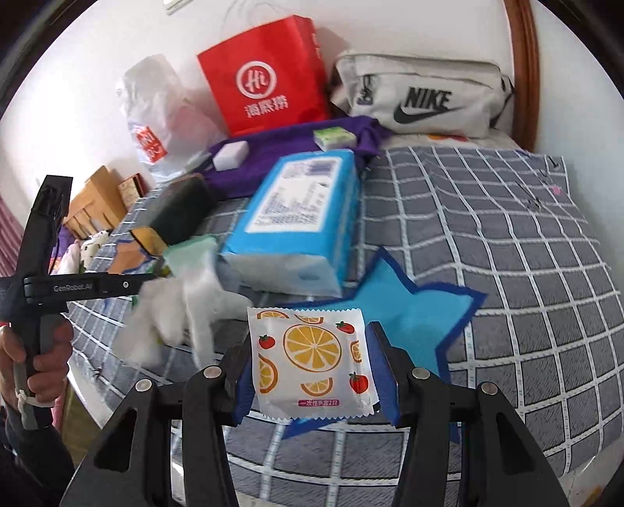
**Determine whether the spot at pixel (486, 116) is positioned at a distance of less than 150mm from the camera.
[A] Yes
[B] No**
[B] No

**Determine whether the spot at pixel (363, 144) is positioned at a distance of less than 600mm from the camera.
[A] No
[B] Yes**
[B] Yes

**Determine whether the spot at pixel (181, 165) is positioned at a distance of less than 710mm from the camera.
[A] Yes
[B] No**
[A] Yes

